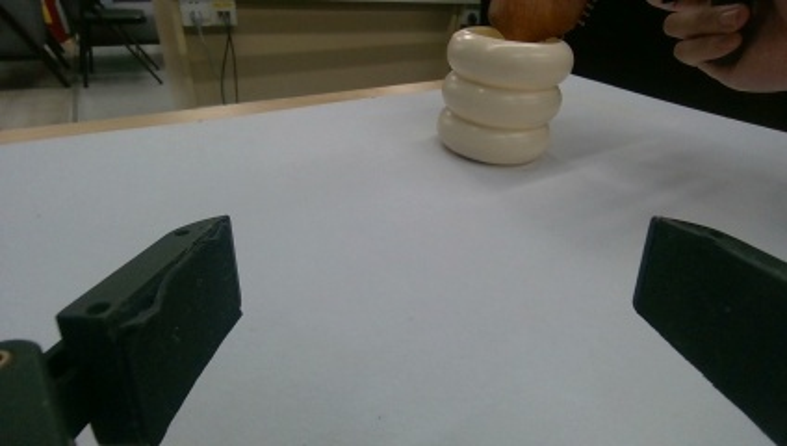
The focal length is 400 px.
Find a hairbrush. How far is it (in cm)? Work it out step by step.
Location: (531, 21)
Opposite edges: (490, 21), (581, 21)
Apparent span = 581 − 490 = 91 px
Physical span ≈ 7.4 cm
Distance = focal length × physical span / apparent span = 400 × 7.4 / 91 = 32.5 cm
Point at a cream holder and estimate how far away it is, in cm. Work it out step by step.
Location: (502, 91)
Opposite edges: (491, 161), (513, 41)
Apparent span = √((513 − 491)² + (161 − 41)²) = 122 px
Physical span ≈ 9.4 cm
Distance = focal length × physical span / apparent span = 400 × 9.4 / 122 = 30.8 cm
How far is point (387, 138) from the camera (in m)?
0.394
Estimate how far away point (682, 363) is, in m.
0.187
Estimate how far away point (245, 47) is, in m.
1.437
